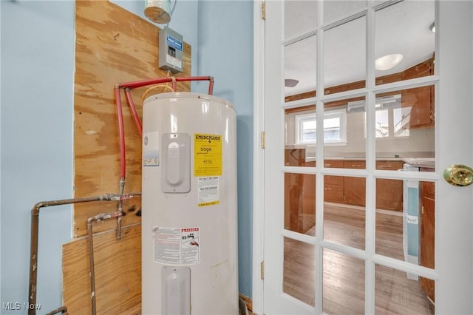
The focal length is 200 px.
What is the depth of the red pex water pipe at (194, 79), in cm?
125.9
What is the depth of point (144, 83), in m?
1.121
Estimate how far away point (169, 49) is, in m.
1.349
